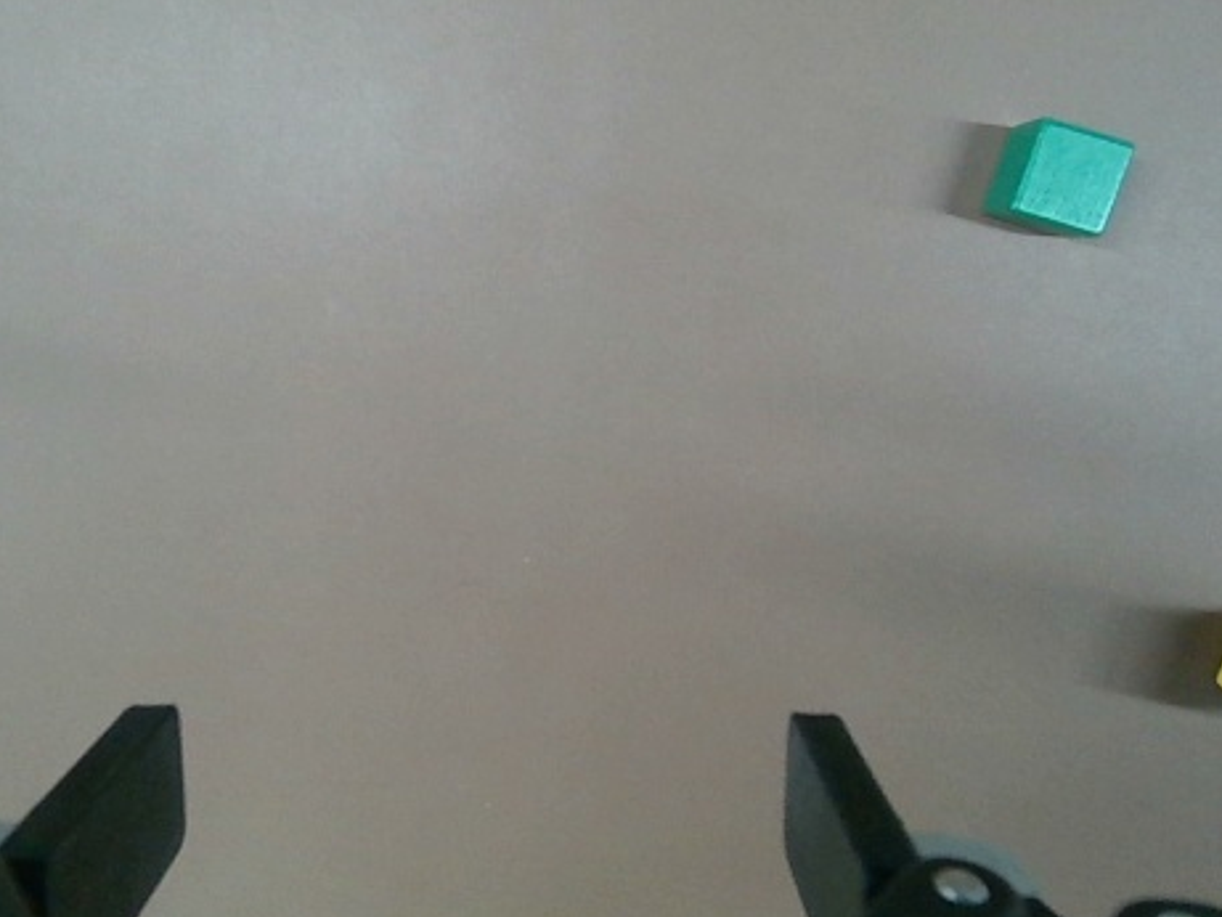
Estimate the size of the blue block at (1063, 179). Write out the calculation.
Real size ≈ 6.0 cm
Endpoints: (999, 161), (1116, 194)
Apparent size = √((1116 − 999)² + (194 − 161)²) = 122 px
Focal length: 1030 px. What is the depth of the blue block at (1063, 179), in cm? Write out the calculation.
Depth = focal length × real size ÷ apparent size = 1030 × 6.0 ÷ 122 = 50.7 cm
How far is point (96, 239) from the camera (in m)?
0.620
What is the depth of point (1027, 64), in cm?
55.9
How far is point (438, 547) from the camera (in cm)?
62.8
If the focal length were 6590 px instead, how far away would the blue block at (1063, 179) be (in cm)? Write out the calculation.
Depth = focal length × real size ÷ apparent size = 6590 × 6.0 ÷ 122 = 324.1 cm
